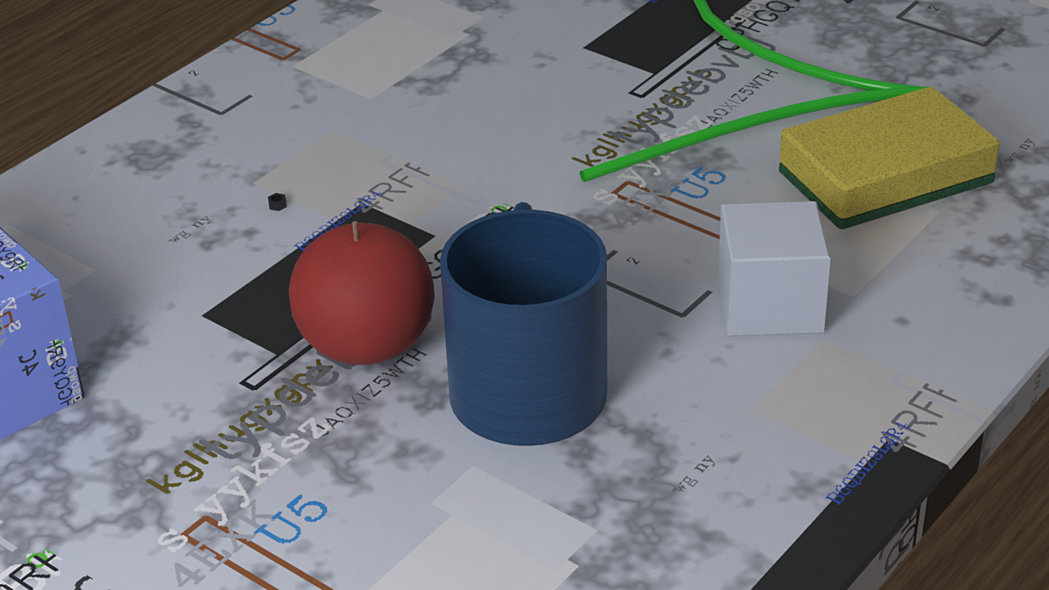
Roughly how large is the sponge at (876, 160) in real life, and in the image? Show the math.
Actual span ≈ 10.8 cm
Edge pixels: (794, 184), (984, 129)
Apparent span = sqrt((984 - 794)^2 + (184 - 129)^2) = 198 px
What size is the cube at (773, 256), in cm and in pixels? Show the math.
Actual span ≈ 6.6 cm
Edge pixels: (771, 203), (776, 334)
Apparent span = sqrt((776 - 771)^2 + (334 - 203)^2) = 131 px
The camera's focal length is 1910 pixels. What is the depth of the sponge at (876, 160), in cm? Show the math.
Depth = focal length * actual span / apparent span = 1910 * 10.8 / 198 = 104.2 cm
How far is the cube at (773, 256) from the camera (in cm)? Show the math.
Depth = focal length * actual span / apparent span = 1910 * 6.6 / 131 = 96.2 cm
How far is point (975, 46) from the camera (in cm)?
117.0
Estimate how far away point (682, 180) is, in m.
1.06
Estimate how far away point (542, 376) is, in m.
0.87
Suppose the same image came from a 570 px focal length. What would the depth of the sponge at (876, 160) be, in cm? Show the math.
Depth = focal length * actual span / apparent span = 570 * 10.8 / 198 = 31.1 cm
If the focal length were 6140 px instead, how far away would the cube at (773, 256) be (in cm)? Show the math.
Depth = focal length * actual span / apparent span = 6140 * 6.6 / 131 = 309.3 cm
